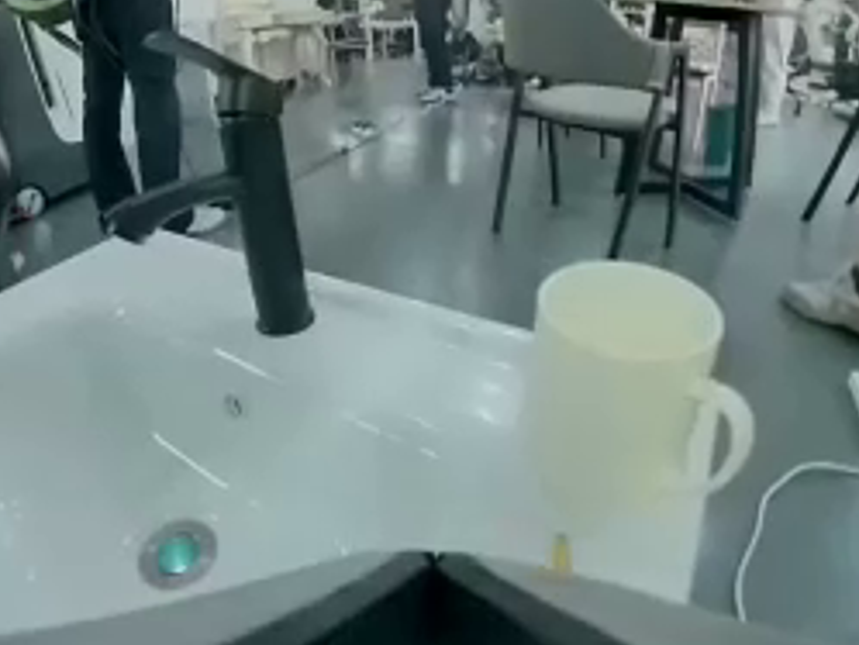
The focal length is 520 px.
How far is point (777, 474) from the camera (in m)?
0.82
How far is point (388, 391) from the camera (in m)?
0.33
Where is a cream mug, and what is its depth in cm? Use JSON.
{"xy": [622, 391], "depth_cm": 20.0}
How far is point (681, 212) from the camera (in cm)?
189.9
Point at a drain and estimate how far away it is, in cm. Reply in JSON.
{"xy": [177, 557], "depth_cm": 32.2}
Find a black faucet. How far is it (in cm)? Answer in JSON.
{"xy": [253, 163], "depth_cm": 31.0}
